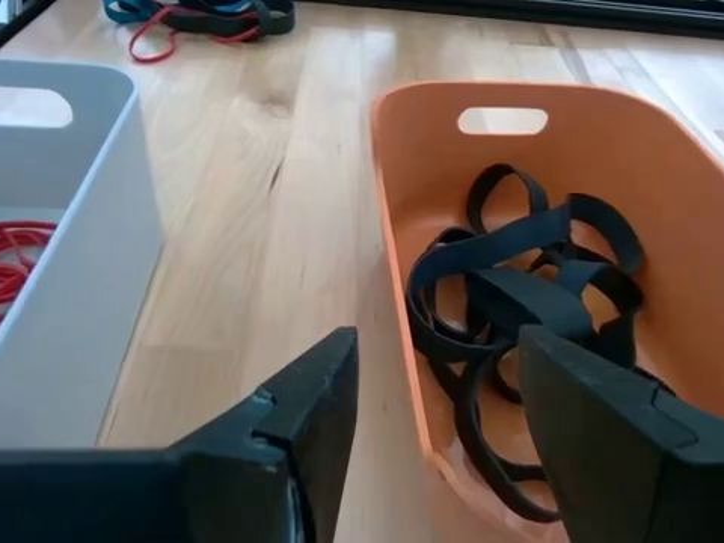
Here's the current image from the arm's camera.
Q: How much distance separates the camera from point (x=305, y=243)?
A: Roughly 26.4 cm.
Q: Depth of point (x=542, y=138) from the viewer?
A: 25.4 cm or so.
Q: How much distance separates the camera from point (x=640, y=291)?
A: It's 23.1 cm away.
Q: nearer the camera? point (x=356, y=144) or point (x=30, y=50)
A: It's point (x=356, y=144).
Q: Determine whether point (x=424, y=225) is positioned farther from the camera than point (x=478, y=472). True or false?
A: True
